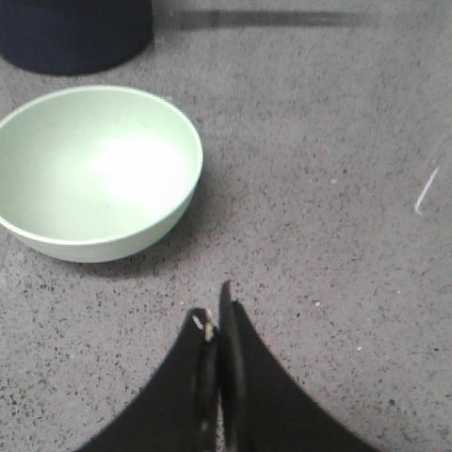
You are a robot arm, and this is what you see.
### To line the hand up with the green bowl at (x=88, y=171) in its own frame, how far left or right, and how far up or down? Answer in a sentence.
The sideways and vertical offset from the gripper's axis to the green bowl at (x=88, y=171) is 0.094 m left and 0.021 m down.

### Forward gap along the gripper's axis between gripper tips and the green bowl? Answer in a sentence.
Ignoring sideways offset, the green bowl is ahead of the fingertips along the tool axis by 0.239 m.

